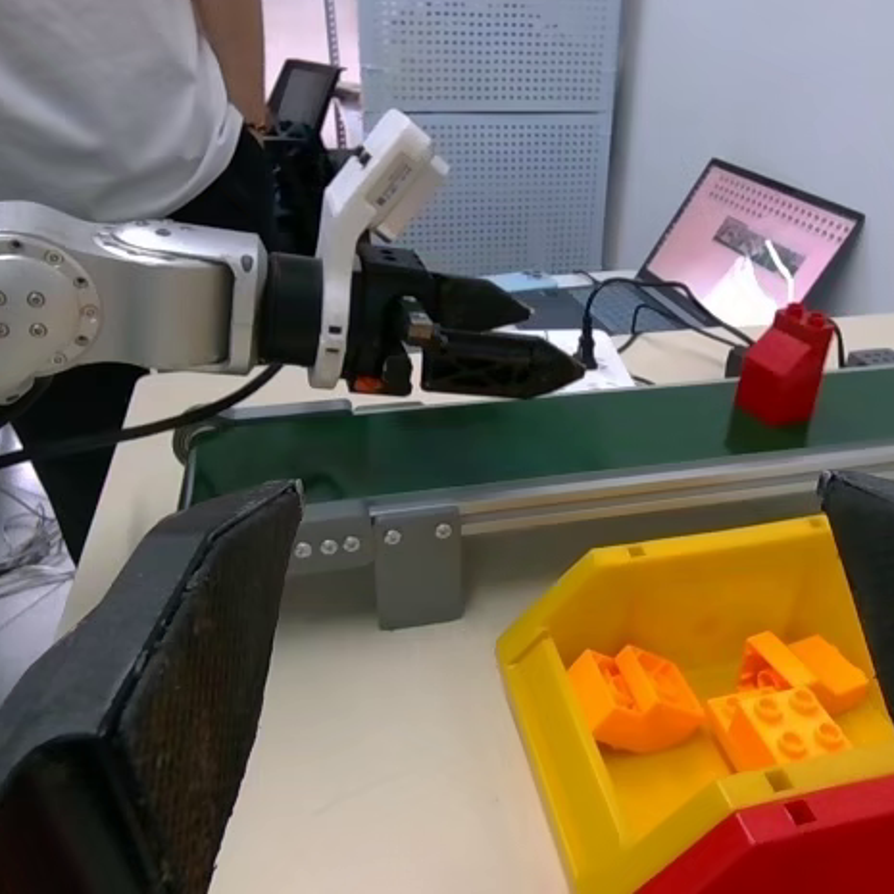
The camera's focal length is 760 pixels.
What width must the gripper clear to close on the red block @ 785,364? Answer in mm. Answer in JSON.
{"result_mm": 39}
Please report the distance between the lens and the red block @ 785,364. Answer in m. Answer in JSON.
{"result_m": 0.395}
